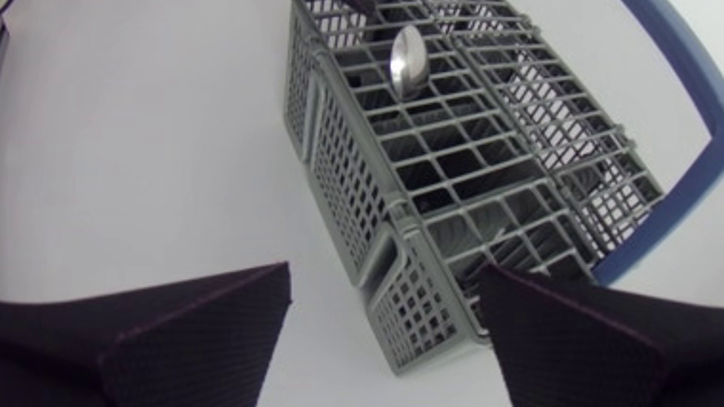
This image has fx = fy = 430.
How far into the scene is the spoon seen at (408,58), counting from the camera?

18.6 centimetres

I want to know how far point (622,286) is from the camera.

30.4 centimetres

How far away does point (563,170) sit from the point where this was shot?

18.8 centimetres

How far off is point (563,170) from the spoon seen at (408,58)?

9.0 centimetres

Find the distance between point (524,396) and the camera.

8.8 centimetres

